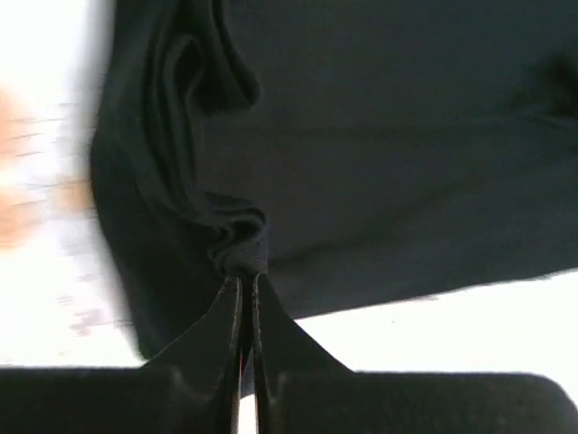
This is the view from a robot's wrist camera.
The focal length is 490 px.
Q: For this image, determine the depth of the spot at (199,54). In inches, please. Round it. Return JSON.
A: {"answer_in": 9}
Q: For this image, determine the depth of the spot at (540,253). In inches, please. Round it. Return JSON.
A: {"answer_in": 13}
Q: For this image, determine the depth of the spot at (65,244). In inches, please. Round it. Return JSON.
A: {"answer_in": 9}
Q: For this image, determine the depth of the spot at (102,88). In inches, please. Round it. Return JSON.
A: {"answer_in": 8}
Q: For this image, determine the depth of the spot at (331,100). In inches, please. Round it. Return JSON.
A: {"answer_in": 10}
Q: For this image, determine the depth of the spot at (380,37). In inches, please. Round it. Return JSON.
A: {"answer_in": 10}
